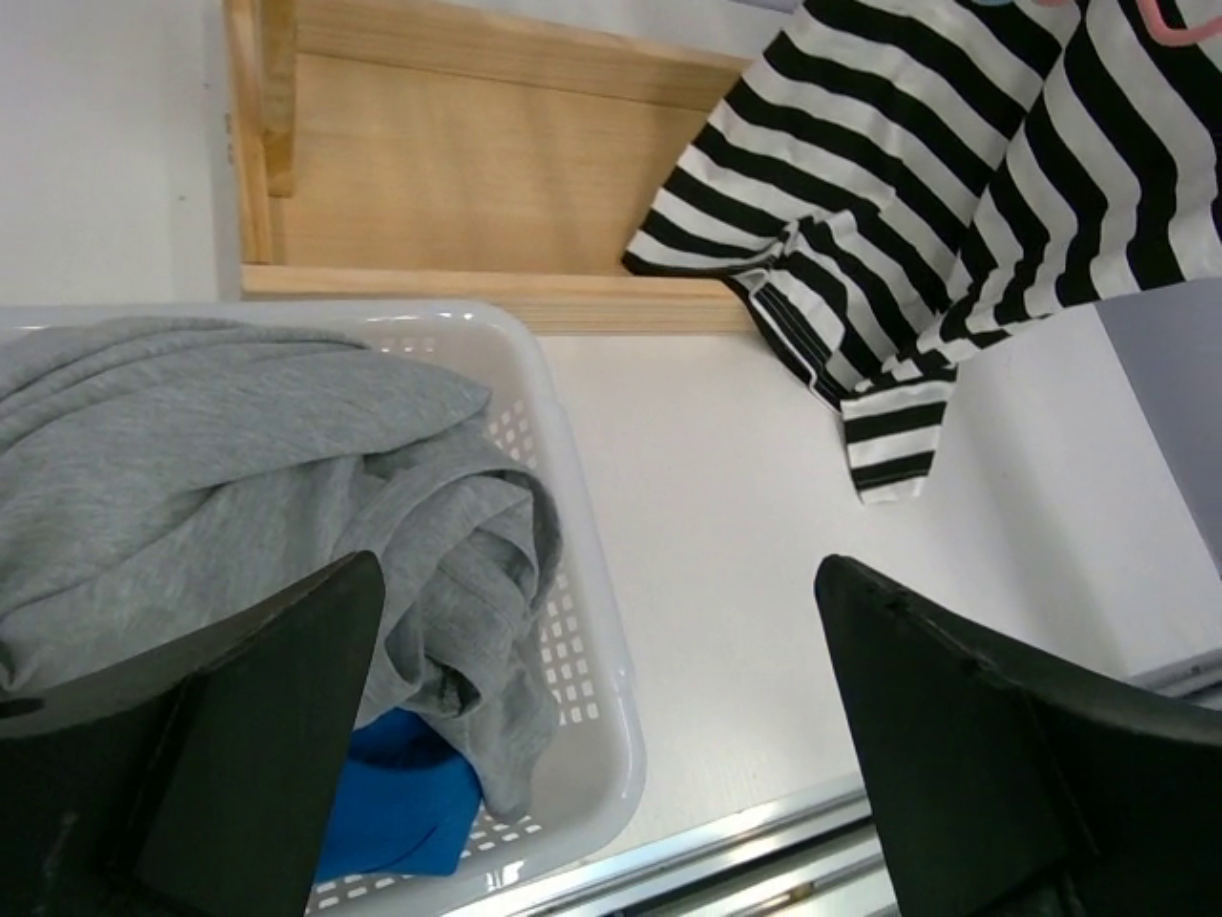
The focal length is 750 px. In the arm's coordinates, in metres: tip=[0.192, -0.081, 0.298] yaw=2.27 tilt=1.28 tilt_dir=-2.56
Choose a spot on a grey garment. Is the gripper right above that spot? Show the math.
Grey garment: pixel (193, 463)
Spot straight below the gripper: (453, 658)
Error right in the image ≈ -0.094 m
Error up in the image ≈ 0.048 m
Image right, in the arm's axes = (cos(yaw), sin(yaw)) = (cos(2.27), sin(2.27)) = (-0.644, 0.765)
Image up, in the arm's axes = (-sin(yaw), cos(yaw)) = (-0.765, -0.644)
Move = error right × image right + error up × image up = -0.094 × (-0.644, 0.765) + 0.048 × (-0.765, -0.644) = (0.024, -0.103) m
Goal = tip + move = (0.192, -0.081) + (0.024, -0.103) = (0.216, -0.184) m
Length of the move = √(0.024² + (-0.103)²) = 0.106 m
Lined up (within 0.02 m)? 0.106 ≥ 0.02, so no
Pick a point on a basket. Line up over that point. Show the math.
Basket: pixel (592, 772)
Spot straight below the gripper: (453, 658)
Error right in the image ≈ 0.074 m
Error up in the image ≈ -0.040 m
Image right, in the arm's axes = (cos(yaw), sin(yaw)) = (cos(2.27), sin(2.27)) = (-0.644, 0.765)
Image up, in the arm's axes = (-sin(yaw), cos(yaw)) = (-0.765, -0.644)
Move = error right × image right + error up × image up = 0.074 × (-0.644, 0.765) + (-0.040) × (-0.765, -0.644) = (-0.017, 0.082) m
Goal = tip + move = (0.192, -0.081) + (-0.017, 0.082) = (0.175, 0.001) m
Length of the move = √((-0.017)² + 0.082²) = 0.084 m
Lined up before the move (within 0.02 m)? 0.084 ≥ 0.02, so no
